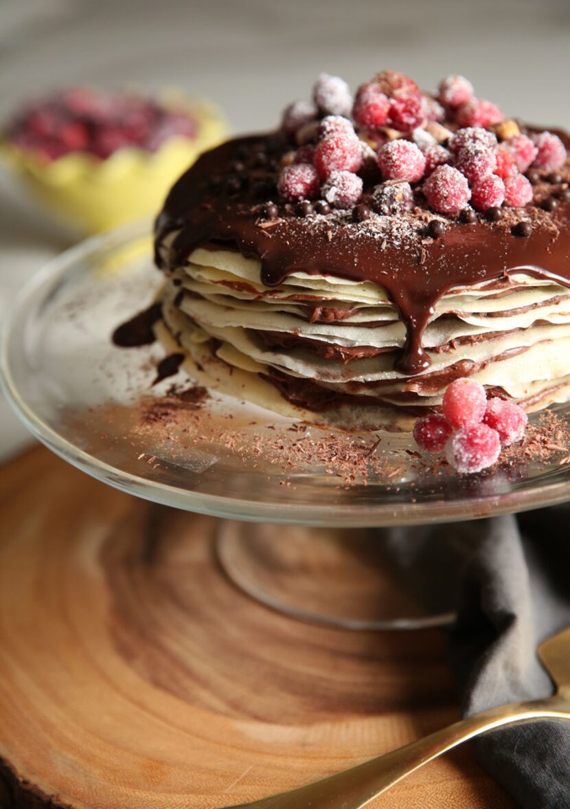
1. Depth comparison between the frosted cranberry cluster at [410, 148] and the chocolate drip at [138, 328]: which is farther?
The chocolate drip.
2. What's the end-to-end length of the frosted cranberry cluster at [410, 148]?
109 millimetres.
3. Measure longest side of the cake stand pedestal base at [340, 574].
103 millimetres.
